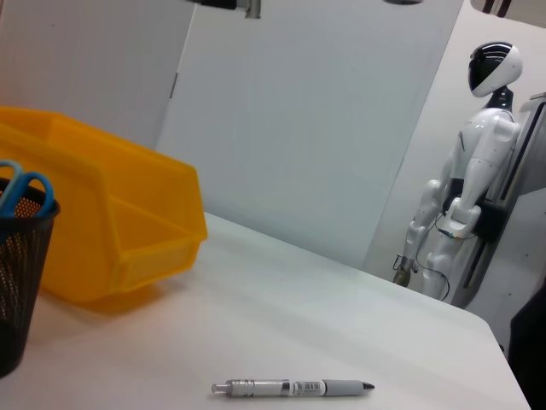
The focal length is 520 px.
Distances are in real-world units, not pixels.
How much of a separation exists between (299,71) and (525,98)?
1.82 meters

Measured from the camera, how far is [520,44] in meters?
2.27

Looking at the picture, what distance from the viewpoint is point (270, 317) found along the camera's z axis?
52.9 centimetres

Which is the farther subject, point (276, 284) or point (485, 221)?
point (485, 221)

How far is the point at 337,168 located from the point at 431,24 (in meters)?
0.26

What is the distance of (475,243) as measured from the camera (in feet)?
6.29

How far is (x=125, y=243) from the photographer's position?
21.03 inches

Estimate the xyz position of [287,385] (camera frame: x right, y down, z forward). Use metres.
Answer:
(0.016, 0.135, 0.393)

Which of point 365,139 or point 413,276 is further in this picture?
point 413,276

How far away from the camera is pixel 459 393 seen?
50.0cm

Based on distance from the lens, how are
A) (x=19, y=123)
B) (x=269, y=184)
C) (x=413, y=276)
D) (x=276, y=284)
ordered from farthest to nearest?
(x=413, y=276) > (x=269, y=184) > (x=276, y=284) > (x=19, y=123)

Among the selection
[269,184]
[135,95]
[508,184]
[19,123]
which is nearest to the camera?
[19,123]

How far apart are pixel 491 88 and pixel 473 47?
0.48m

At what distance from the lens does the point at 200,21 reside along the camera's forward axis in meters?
0.86

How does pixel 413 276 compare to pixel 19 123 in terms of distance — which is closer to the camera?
pixel 19 123

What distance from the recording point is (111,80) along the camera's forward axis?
0.71 metres

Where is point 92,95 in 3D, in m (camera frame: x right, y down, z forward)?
(-0.226, -0.145, 0.679)

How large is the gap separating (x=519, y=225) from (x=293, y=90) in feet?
4.42

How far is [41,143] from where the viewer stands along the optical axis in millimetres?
408

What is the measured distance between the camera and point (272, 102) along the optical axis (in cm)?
85.1

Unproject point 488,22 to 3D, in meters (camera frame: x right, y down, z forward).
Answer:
(0.975, -0.812, 2.310)

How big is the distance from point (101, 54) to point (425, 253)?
1856 mm

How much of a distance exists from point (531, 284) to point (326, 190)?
136.6cm
